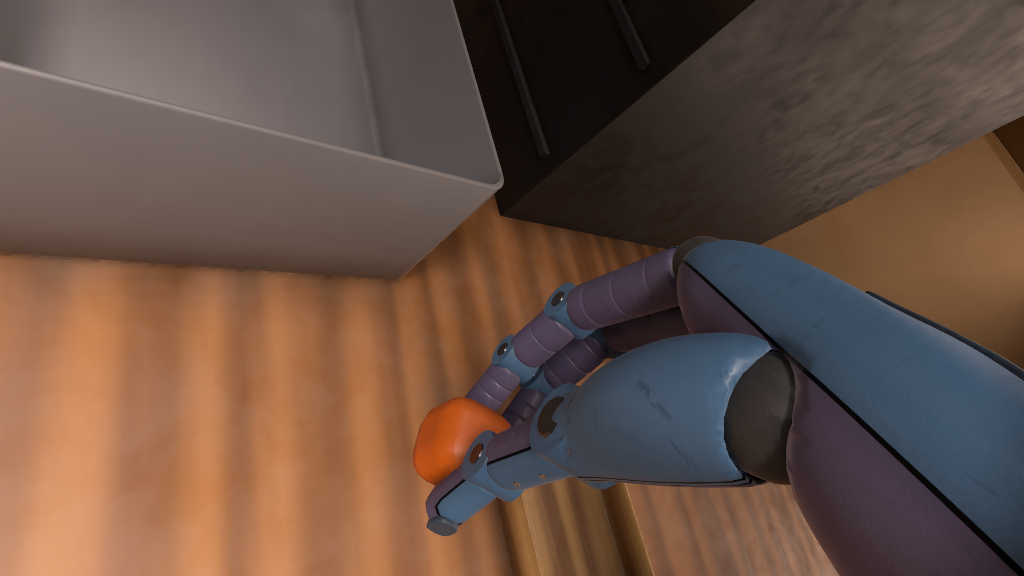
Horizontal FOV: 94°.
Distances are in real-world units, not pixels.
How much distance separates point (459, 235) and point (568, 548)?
313mm

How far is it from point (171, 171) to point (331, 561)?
246 mm

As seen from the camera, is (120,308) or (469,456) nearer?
(469,456)

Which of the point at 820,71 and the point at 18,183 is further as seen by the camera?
the point at 820,71

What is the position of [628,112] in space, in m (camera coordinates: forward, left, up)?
(0.437, -0.107, 0.161)

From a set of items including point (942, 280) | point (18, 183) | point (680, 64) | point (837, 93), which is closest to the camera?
point (18, 183)

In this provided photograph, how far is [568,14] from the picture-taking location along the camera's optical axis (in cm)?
49.1

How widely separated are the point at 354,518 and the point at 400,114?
34.2cm

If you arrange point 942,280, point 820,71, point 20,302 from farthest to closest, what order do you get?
point 942,280 → point 820,71 → point 20,302

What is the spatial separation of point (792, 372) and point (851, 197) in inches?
35.35

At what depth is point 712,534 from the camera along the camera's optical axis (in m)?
0.558

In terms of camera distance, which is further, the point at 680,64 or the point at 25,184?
the point at 680,64

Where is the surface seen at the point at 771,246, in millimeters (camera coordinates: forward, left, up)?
(1551, -845, 135)

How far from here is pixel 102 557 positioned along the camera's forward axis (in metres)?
0.239

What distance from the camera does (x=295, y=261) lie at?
34.6 cm

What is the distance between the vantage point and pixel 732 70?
0.418m

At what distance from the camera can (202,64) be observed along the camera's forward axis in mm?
388

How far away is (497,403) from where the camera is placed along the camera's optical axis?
187 millimetres

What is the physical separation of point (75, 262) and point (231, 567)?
7.91 inches

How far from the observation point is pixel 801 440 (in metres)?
0.070

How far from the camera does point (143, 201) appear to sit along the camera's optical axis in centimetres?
25.0

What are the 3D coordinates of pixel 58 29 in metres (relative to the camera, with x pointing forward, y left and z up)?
(0.329, 0.313, 0.178)

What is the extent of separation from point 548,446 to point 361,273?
30.6cm
